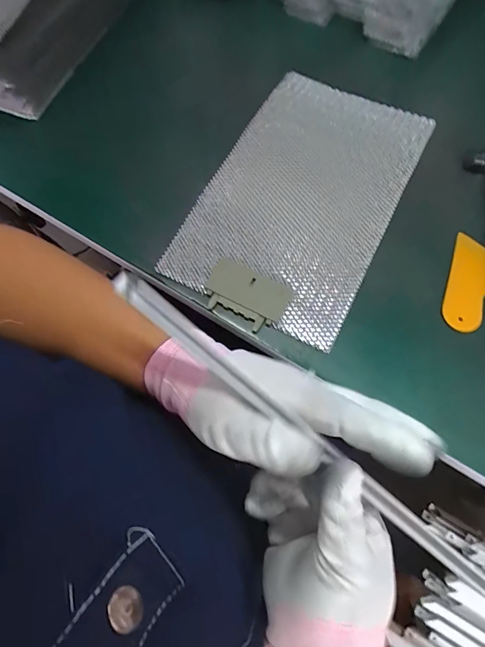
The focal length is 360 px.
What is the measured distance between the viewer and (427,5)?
46.7 cm

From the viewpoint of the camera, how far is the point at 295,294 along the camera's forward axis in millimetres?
376

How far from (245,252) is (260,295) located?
5.5 cm

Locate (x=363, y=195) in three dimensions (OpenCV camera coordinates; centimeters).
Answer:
(13.9, -14.8, 42.1)

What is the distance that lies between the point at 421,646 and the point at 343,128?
62.0 cm

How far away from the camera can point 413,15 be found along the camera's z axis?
47.0cm

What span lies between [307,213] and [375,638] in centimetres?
36.2

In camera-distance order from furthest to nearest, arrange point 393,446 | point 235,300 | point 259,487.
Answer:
point 235,300, point 259,487, point 393,446

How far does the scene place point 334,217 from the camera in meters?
0.407

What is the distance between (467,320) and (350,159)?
0.756ft

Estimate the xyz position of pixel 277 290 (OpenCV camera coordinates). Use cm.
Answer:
(3.6, -3.4, 37.8)

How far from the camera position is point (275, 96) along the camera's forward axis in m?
0.484

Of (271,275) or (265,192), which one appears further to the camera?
(265,192)

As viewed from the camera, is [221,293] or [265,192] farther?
[265,192]

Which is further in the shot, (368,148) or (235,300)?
(368,148)

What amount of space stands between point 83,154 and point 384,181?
0.620 m

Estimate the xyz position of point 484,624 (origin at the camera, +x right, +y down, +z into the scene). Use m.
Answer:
(0.272, 0.339, 0.410)

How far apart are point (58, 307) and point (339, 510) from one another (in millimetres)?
212

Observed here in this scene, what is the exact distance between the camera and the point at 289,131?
46.5cm

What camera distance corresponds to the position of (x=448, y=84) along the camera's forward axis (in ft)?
1.823

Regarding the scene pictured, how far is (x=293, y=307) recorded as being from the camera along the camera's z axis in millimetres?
372

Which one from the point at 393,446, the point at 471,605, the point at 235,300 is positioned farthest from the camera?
the point at 471,605

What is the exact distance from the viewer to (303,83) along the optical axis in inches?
19.26
